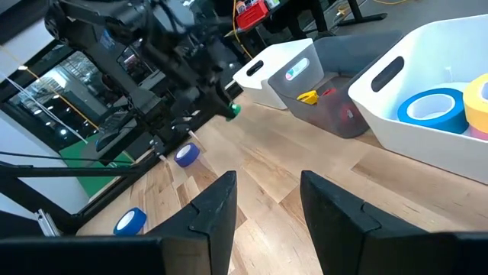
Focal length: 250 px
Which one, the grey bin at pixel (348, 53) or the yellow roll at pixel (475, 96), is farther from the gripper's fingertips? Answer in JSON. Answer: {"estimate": "grey bin"}
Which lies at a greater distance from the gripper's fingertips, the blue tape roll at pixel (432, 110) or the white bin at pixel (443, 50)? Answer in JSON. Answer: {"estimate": "white bin"}
